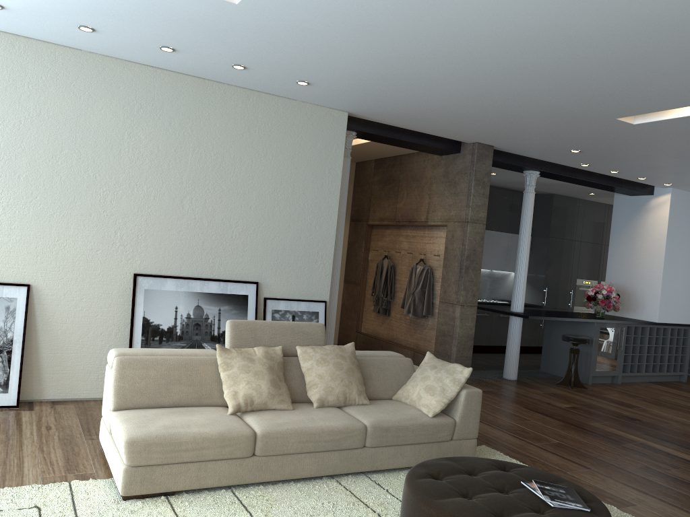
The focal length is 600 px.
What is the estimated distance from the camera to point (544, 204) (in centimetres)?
1122

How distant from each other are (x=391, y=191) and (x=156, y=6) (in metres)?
5.22

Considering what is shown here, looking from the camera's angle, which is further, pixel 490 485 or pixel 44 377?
pixel 44 377

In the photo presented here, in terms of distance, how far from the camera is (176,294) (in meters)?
5.51

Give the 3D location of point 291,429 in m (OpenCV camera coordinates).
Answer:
(-0.34, 1.08, 3.78)

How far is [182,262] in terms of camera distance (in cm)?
556

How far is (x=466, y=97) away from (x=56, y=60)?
3499 millimetres

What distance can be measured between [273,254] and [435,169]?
114 inches

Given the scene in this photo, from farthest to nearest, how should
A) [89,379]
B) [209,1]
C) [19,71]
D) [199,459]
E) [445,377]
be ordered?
[89,379] → [19,71] → [445,377] → [209,1] → [199,459]

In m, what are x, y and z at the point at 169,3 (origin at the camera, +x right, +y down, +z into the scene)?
(-1.13, -1.64, 3.84)

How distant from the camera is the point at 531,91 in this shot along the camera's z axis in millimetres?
4950

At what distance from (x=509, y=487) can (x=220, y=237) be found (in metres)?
3.57

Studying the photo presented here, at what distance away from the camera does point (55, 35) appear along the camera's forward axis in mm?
4739

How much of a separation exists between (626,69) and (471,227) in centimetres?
318

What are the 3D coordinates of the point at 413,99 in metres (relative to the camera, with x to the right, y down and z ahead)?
(0.64, -1.48, 5.55)

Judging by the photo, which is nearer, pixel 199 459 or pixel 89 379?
pixel 199 459

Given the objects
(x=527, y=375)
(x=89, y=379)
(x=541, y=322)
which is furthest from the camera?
(x=541, y=322)

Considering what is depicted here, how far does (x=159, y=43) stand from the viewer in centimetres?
468

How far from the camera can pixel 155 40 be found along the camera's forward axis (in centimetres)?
460

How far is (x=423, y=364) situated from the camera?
15.8 feet

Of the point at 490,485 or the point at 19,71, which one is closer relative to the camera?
the point at 490,485

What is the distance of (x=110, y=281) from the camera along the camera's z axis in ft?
17.3

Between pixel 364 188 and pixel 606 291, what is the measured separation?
13.1 ft
